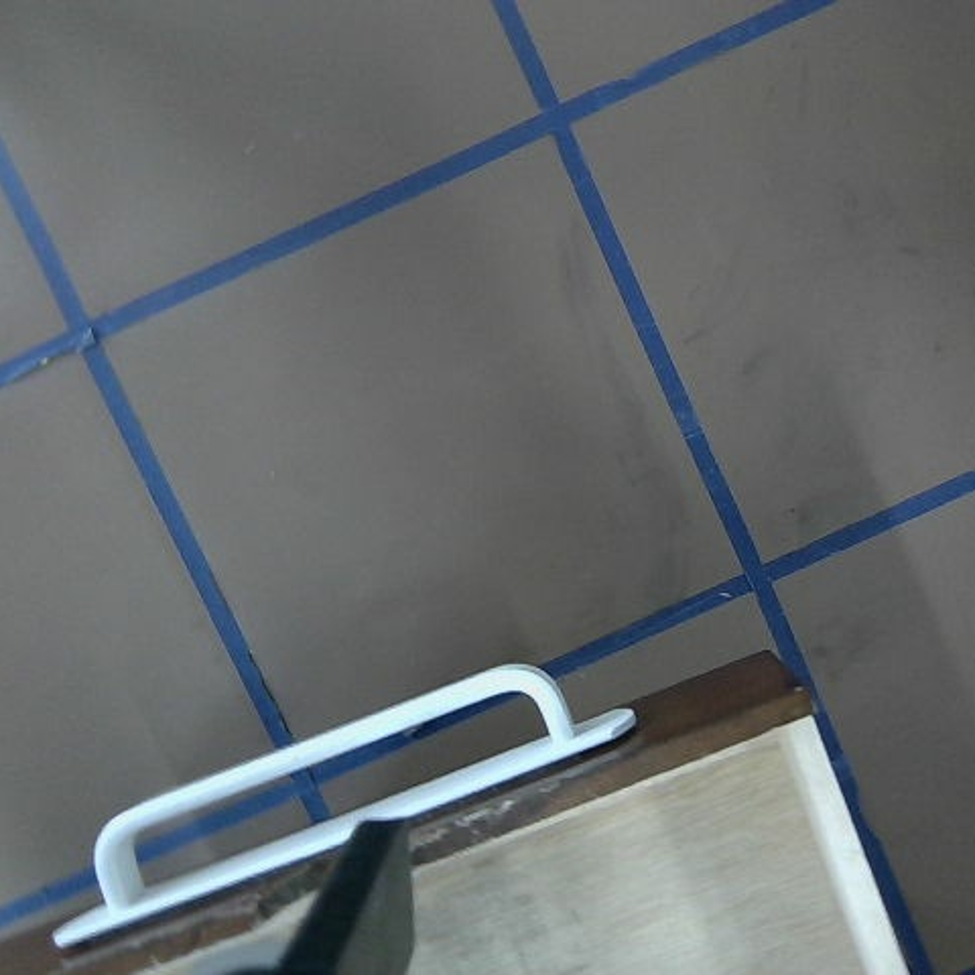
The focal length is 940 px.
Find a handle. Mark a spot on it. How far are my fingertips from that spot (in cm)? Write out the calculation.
Where the fingertips would meet: pixel (690, 834), depth ≈ 16.0 cm
Handle: pixel (124, 892), depth ≈ 30.4 cm
Ahead = object depth - fingertip depth = 30.4 - 16.0 = 14.4 cm
Right of the fingertips ≈ -17.4 cm
Down from the fingertips ≈ 7.4 cm
Distance = √(ahead² + right² + down²) = √(14.4² + (-17.4)² + 7.4²) = 23.8 cm
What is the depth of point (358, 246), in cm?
44.1
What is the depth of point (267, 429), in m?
0.45
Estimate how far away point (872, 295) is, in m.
0.45
